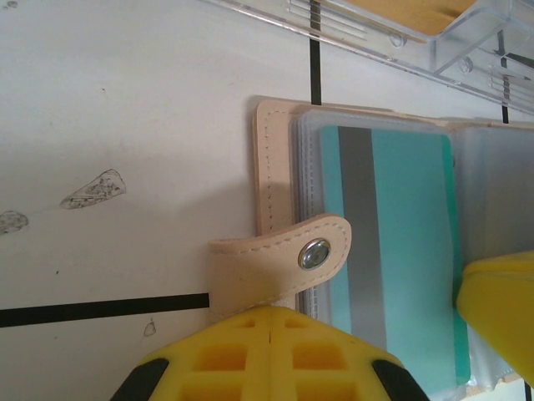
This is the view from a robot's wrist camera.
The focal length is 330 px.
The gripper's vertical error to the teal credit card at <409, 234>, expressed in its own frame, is 1.6 centimeters up.
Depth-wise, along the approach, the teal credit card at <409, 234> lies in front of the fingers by 2.2 centimeters.
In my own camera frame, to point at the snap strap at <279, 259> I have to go up.
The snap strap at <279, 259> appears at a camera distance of 8.2 centimeters.
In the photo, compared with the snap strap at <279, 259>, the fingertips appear lower.
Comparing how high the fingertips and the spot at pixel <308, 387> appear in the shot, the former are higher.
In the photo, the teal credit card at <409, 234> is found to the right of the gripper.
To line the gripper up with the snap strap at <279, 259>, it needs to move 0.2 centimeters to the right.
